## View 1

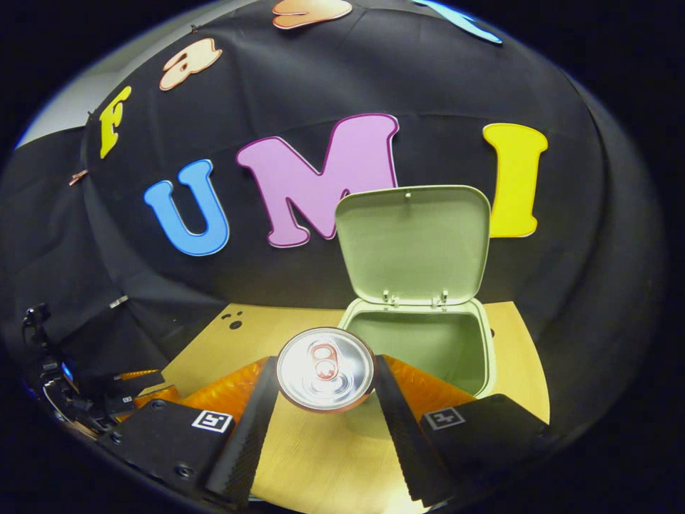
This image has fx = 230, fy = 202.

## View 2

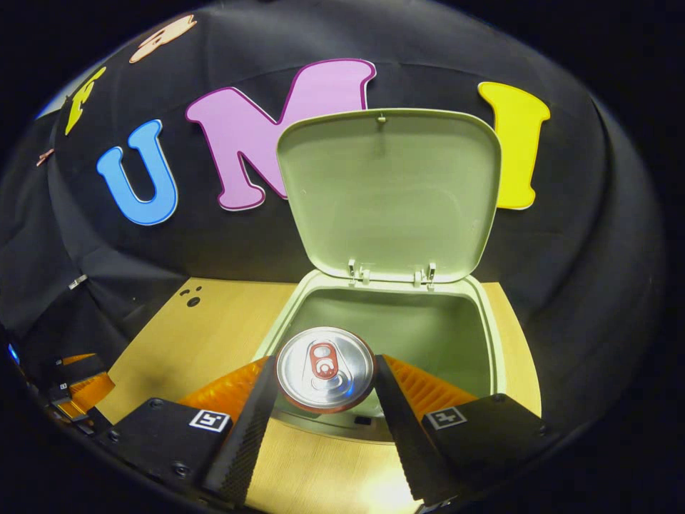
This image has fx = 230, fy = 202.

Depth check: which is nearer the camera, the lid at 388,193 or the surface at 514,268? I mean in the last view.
The lid at 388,193

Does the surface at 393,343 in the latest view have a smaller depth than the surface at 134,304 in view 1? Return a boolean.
True

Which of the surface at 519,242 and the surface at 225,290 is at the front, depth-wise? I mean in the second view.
The surface at 519,242

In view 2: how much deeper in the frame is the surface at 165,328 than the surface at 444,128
37.8 centimeters

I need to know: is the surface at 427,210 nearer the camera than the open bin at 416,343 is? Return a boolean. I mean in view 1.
True

